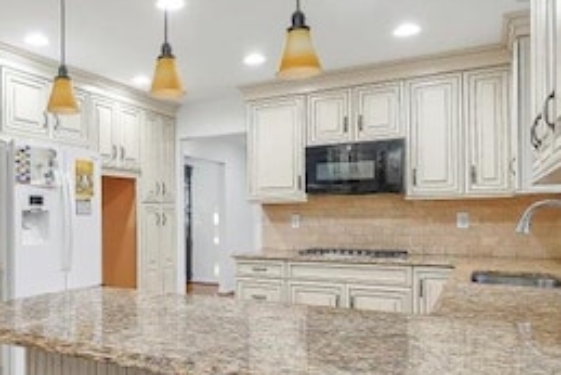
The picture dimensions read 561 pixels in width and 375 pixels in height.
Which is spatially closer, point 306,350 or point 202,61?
point 306,350

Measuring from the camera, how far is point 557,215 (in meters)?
4.59

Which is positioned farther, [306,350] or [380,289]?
[380,289]

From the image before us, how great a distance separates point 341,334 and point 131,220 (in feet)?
13.0

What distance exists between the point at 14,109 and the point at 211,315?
286cm

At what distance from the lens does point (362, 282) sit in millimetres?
4265

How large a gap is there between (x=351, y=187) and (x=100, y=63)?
86.9 inches

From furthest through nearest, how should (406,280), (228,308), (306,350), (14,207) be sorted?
1. (406,280)
2. (14,207)
3. (228,308)
4. (306,350)

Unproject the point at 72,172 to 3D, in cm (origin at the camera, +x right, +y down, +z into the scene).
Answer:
(-157, -11, 399)

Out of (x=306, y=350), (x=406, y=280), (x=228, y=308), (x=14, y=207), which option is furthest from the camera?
(x=406, y=280)

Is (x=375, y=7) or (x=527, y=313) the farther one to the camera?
(x=375, y=7)

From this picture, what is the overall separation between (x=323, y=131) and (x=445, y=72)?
96cm

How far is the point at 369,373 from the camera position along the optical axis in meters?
1.11

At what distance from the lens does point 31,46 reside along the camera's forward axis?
3.74 meters

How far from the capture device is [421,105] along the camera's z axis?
4.66m

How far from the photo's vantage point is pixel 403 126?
15.4ft

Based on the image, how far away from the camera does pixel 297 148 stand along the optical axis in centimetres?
497

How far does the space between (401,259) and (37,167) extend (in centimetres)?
267

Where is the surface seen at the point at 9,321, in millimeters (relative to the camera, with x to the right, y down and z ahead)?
(-777, 385, 1449)

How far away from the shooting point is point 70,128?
428cm

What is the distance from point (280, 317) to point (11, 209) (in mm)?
2568

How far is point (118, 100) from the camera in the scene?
4.89 meters

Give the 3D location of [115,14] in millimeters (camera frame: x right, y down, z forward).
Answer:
(-1005, -1027, 3304)
